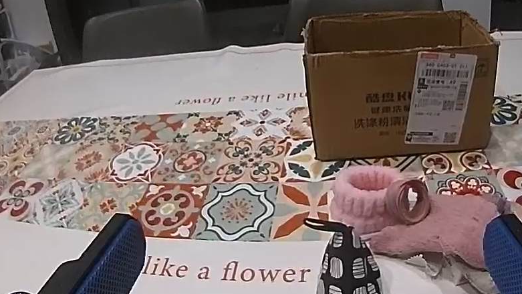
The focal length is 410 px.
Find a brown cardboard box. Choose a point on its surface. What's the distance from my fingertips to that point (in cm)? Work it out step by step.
Where the fingertips would meet: pixel (313, 208), depth ≈ 13.1 cm
Brown cardboard box: pixel (361, 60), depth ≈ 46.2 cm
Ahead = object depth - fingertip depth = 46.2 - 13.1 = 33.1 cm
Right of the fingertips ≈ 5.3 cm
Down from the fingertips ≈ -8.0 cm
Total distance = √(ahead² + right² + down²) = √(33.1² + 5.3² + (-8.0)²) = 34.5 cm
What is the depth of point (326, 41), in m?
0.603
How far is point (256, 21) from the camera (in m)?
3.437
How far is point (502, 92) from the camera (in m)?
0.649
